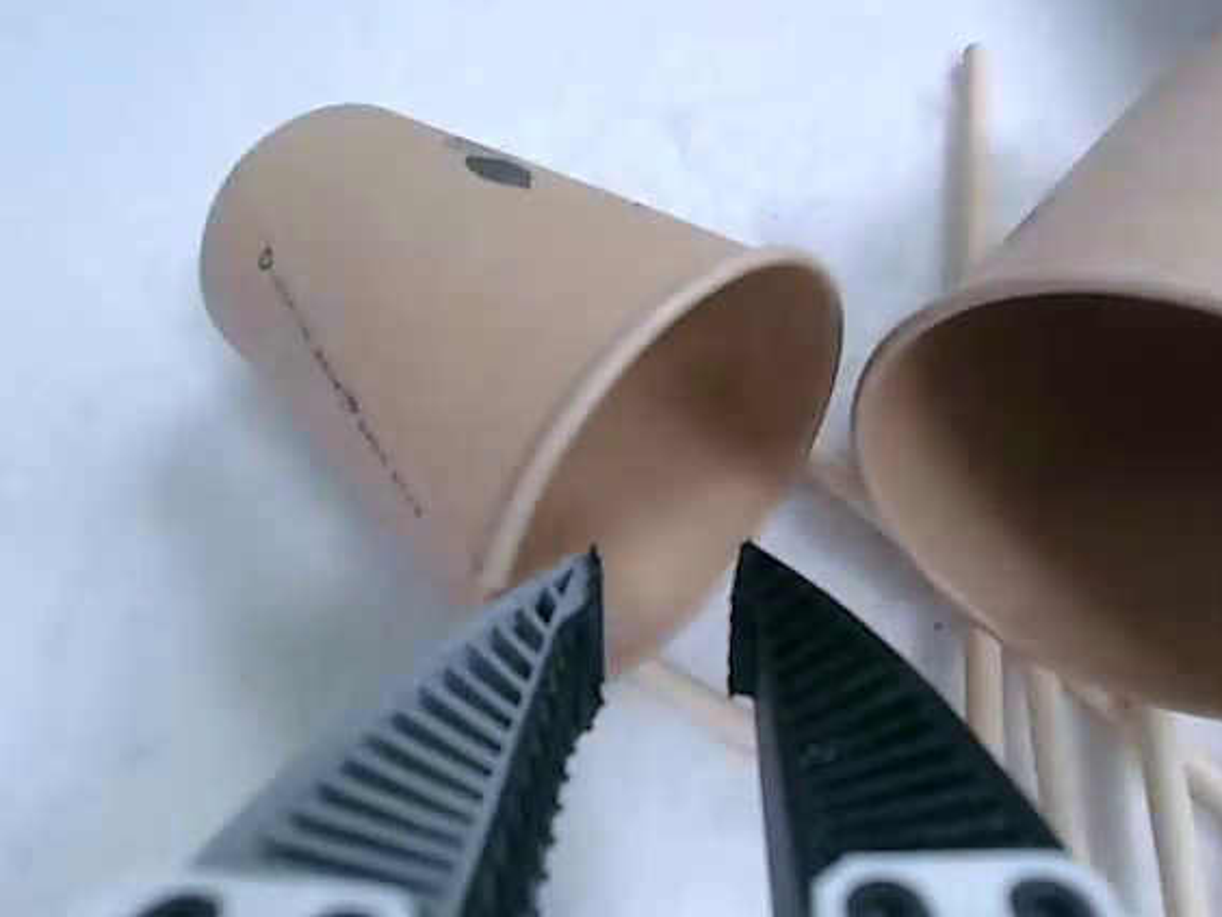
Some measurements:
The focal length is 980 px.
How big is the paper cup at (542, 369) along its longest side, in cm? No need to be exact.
Roughly 9 centimetres

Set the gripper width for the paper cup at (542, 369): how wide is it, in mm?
Roughly 53 millimetres

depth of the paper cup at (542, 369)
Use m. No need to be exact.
Roughly 0.10 metres

